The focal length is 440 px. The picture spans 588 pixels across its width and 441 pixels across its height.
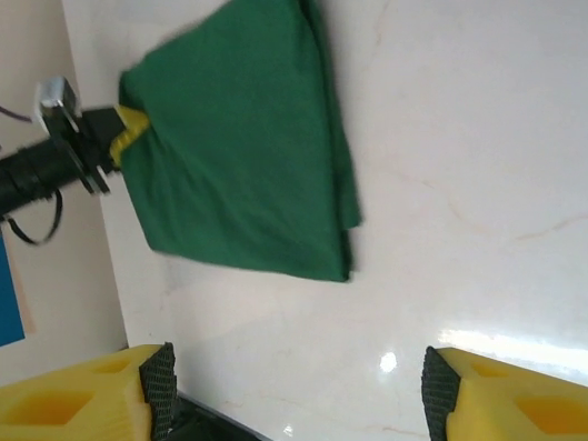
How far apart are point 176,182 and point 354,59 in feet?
0.817

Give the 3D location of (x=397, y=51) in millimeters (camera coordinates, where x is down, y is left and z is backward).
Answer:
(-106, -65, -272)

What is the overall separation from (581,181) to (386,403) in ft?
0.699

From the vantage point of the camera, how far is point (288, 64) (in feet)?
1.040

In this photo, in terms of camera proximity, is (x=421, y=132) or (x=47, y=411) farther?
(x=421, y=132)

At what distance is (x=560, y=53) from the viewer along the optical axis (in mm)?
209

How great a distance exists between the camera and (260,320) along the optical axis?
435mm

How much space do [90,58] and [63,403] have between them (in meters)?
0.663

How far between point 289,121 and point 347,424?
0.844ft

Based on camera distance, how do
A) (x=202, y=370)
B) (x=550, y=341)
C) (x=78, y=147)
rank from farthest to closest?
(x=202, y=370)
(x=78, y=147)
(x=550, y=341)

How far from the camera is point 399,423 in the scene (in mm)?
330

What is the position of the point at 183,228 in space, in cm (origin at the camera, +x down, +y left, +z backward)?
(0.8, 11.8, -46.9)

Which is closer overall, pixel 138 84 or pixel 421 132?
pixel 421 132

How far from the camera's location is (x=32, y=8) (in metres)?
0.705

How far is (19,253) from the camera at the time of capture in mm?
685

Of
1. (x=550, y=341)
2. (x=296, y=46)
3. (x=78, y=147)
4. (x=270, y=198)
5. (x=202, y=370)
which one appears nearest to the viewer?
(x=550, y=341)

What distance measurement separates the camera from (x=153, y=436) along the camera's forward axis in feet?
0.273

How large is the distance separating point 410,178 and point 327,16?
0.130m

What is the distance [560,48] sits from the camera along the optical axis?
0.685 ft

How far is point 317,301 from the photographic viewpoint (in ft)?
1.212

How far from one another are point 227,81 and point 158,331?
402mm

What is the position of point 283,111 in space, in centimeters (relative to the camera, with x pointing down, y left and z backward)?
(-8.3, 0.8, -33.3)

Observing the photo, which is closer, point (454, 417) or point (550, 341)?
point (454, 417)
